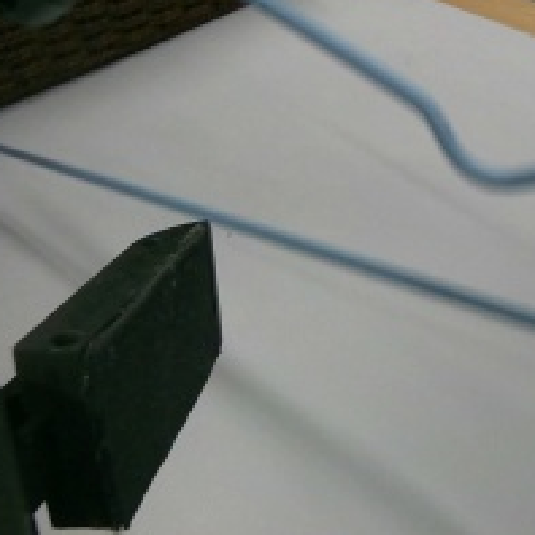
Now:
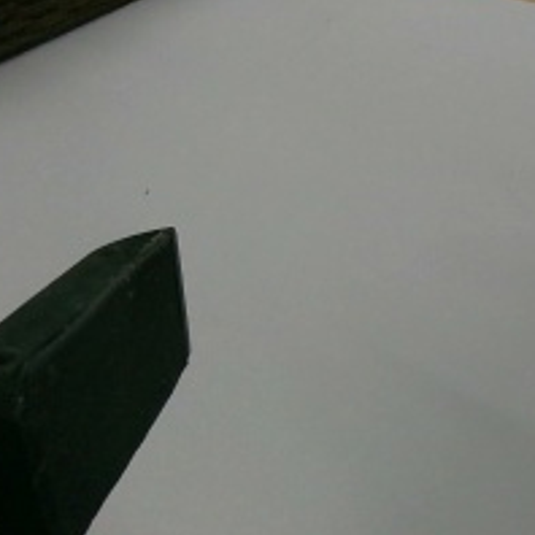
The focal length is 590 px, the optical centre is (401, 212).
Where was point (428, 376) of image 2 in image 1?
[499, 471]
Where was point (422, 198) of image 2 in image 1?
[498, 275]
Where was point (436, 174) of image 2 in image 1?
[512, 249]
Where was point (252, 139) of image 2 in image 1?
[332, 187]
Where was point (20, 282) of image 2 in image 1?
hidden
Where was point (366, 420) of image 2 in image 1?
[439, 510]
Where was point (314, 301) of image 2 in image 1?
[391, 374]
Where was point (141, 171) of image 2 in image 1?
[224, 210]
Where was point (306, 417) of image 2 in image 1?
[381, 499]
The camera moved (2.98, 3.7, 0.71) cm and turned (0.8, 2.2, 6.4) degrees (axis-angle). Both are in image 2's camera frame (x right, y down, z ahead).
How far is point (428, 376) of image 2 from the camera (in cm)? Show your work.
In image 1: (499, 471)
Lens distortion: small
Corrected for the turn = (499, 471) rotated by (-0.8, -2.2, -6.4) degrees = (505, 468)
Shift in y = 468 − 376 = 92 px
Pixels from centre = 468 − 212 = 256 px
Depth = (focal length × move down − pixels from centre × move ahead) ÷ shift = (590 × 3.7 − 256 × 0.71) ÷ 92 = (2183 − 181.76) ÷ 92 = 2001.24 ÷ 92 = 21.8 cm
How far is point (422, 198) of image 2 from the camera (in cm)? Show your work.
In image 1: (498, 275)
Lens distortion: small
Corrected for the turn = (498, 275) rotated by (-0.8, -2.2, -6.4) degrees = (482, 273)
Shift in y = 273 − 198 = 75 px
Pixels from centre = 273 − 212 = 61 px
Depth = (focal length × move down − pixels from centre × move ahead) ÷ shift = (590 × 3.7 − 61 × 0.71) ÷ 75 = (2183 − 43.31) ÷ 75 = 2139.69 ÷ 75 = 28.5 cm
